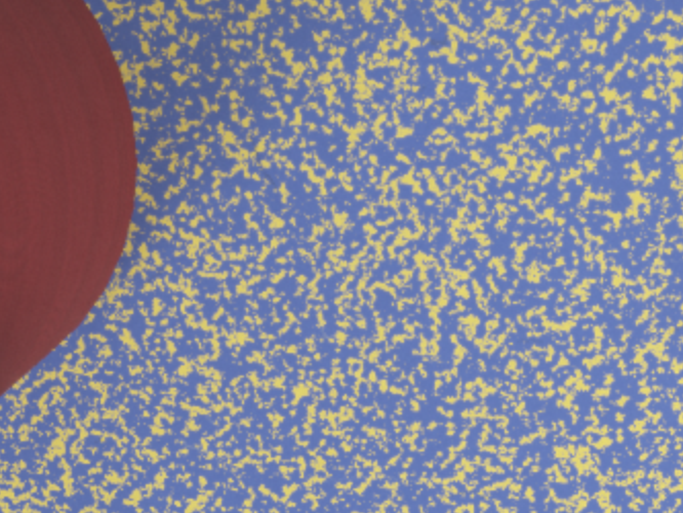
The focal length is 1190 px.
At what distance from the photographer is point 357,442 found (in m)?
0.17

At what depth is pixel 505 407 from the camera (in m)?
0.17

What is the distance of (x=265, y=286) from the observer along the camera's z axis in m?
0.17

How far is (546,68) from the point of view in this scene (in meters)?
0.16

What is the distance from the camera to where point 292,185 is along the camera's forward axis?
16.8cm

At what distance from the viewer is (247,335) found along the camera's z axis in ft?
0.57

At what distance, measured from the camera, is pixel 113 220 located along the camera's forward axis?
16.0cm

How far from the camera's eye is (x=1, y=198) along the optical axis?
11.9 centimetres

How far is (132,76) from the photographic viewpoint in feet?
0.55
